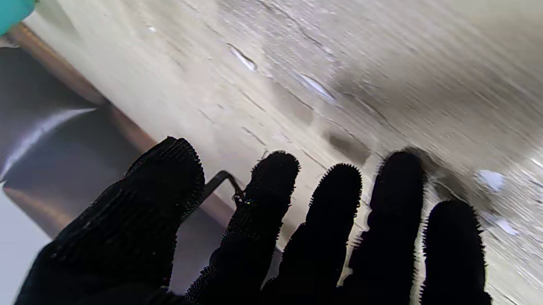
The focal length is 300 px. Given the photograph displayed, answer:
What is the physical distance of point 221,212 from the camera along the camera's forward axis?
19.53 inches

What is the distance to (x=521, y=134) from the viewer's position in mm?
79

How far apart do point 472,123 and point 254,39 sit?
8.7 centimetres

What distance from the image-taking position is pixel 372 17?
84mm

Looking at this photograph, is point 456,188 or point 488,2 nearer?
point 488,2

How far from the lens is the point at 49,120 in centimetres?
52.5

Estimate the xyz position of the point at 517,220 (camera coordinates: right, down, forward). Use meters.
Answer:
(0.083, 0.023, 0.100)

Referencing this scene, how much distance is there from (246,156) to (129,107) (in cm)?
30.0

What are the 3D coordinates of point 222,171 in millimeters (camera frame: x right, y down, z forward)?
(-54, 21, 335)

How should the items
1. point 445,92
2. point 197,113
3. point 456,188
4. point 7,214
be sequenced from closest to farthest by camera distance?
point 445,92, point 456,188, point 197,113, point 7,214

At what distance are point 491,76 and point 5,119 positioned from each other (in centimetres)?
67.8

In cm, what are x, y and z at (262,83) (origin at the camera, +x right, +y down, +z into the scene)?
(-0.4, -3.4, 14.9)

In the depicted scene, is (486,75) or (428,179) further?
(428,179)

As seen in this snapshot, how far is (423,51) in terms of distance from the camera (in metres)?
0.08

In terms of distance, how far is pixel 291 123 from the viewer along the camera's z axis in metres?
0.16

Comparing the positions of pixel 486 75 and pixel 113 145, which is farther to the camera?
pixel 113 145

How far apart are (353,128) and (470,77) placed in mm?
52

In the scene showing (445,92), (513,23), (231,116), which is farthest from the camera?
(231,116)

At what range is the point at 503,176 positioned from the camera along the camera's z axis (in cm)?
9.2

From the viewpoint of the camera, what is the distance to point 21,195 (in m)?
0.48

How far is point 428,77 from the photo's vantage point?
86 mm

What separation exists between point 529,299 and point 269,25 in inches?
6.19
